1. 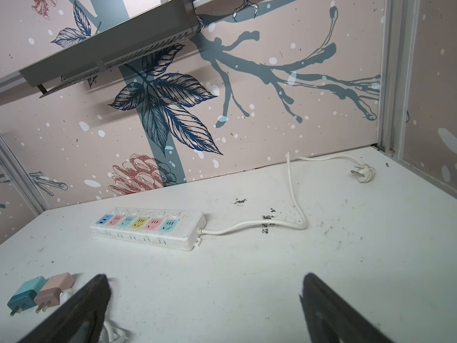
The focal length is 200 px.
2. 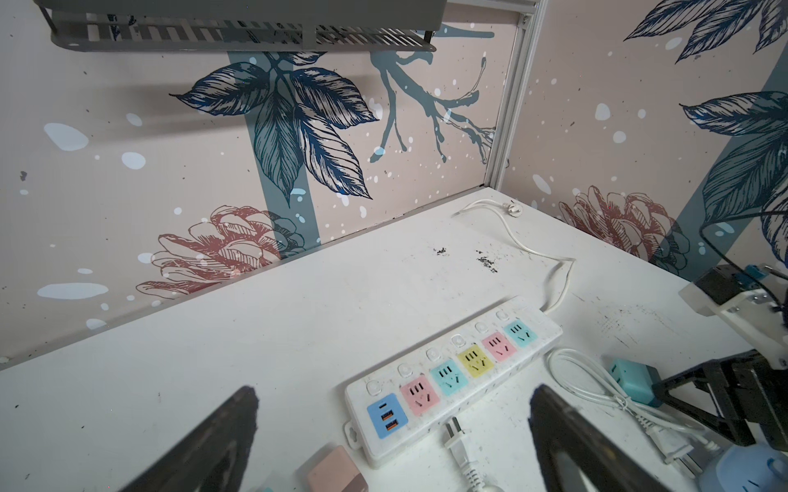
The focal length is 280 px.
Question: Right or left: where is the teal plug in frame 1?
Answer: left

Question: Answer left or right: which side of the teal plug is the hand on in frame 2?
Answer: left

